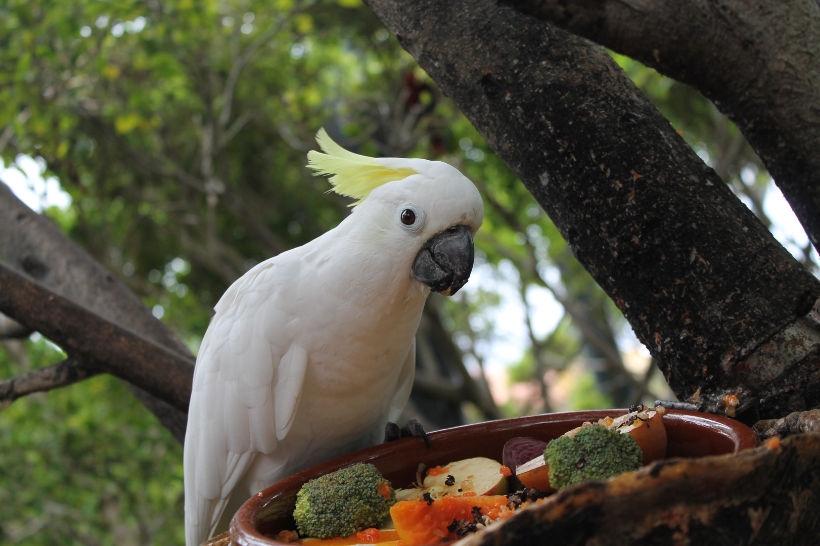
**Question:** How big is the broccoli floret at (344, 502) along its longest side? I need it in inches.
**Answer:** 2.5

**Question:** So how long's the sliced apple at (461, 481)? I need it in inches.
**Answer:** 2.8

**Question:** please estimate depth for the broccoli floret at (344, 502)
I need it in inches.
**Answer:** 19.2

**Question:** Estimate how far from the lens the sliced apple at (461, 481) is. I need it in inches.
**Answer:** 20.6

